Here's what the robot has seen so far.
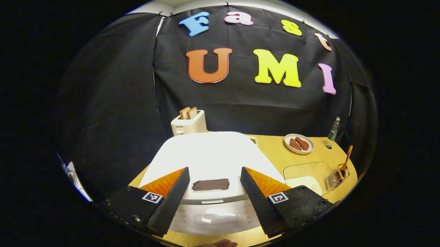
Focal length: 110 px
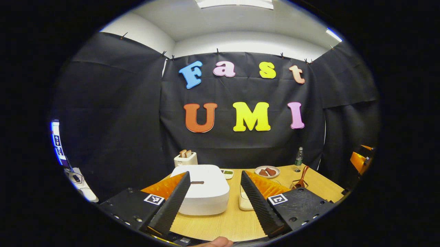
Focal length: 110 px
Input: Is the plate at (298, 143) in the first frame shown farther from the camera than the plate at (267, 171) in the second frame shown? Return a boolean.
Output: false
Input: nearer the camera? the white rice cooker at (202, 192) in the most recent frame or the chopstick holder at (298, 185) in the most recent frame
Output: the white rice cooker
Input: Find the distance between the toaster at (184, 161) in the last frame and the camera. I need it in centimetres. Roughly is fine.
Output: 64 cm
